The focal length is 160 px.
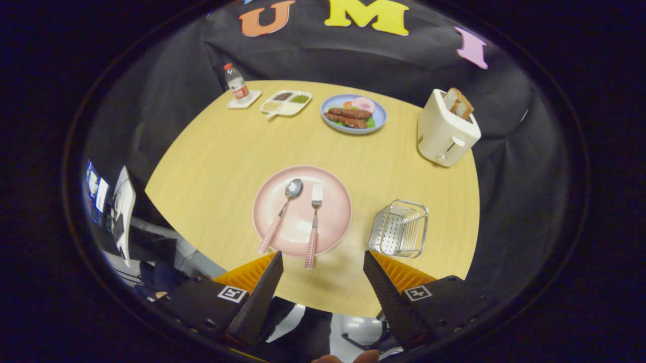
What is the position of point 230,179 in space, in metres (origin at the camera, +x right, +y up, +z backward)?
(-0.243, 0.015, -0.358)

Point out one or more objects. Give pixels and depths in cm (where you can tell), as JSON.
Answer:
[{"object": "fork", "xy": [315, 222], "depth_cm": 30.7}, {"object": "white toaster", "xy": [447, 128], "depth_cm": 26.4}, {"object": "pink plate", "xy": [333, 194], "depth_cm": 33.9}, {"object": "wire cutlery holder", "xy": [399, 227]}, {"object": "spoon", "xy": [283, 210], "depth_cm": 31.3}, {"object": "divided dish", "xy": [285, 102], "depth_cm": 47.8}]

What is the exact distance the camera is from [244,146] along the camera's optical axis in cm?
40.6

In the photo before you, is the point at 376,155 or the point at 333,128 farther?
the point at 333,128

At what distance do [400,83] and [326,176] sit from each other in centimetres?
56.7

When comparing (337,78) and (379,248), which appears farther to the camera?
(337,78)

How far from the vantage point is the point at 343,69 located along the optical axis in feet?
1.660

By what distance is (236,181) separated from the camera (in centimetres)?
35.6

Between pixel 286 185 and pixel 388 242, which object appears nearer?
pixel 388 242

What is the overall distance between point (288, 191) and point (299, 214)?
6.0 cm

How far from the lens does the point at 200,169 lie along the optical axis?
1.223 feet

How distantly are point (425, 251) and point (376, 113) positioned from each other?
1.526 ft

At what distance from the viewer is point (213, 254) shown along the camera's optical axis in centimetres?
27.2

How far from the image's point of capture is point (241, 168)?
373mm

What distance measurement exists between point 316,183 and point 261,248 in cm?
18.9

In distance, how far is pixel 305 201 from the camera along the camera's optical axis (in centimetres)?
33.5

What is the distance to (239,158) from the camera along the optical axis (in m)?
0.388

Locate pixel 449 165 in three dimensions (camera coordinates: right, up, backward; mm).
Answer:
(344, 63, -358)
